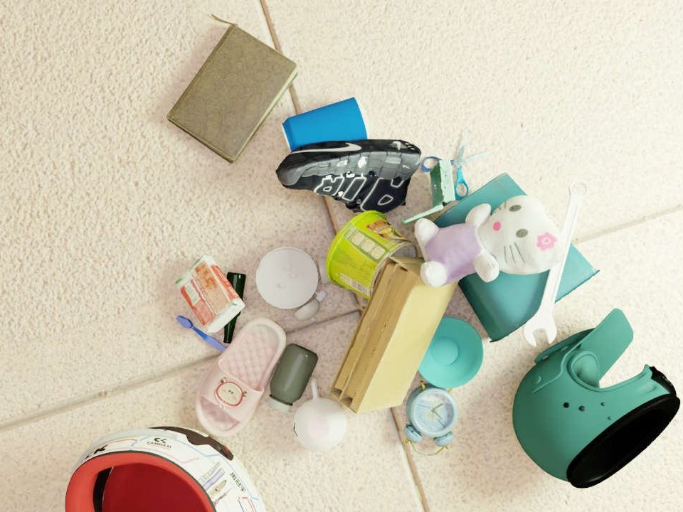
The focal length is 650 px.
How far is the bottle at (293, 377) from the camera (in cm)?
111.8
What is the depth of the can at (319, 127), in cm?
114.3
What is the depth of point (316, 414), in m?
1.069
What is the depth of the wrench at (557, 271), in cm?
98.9
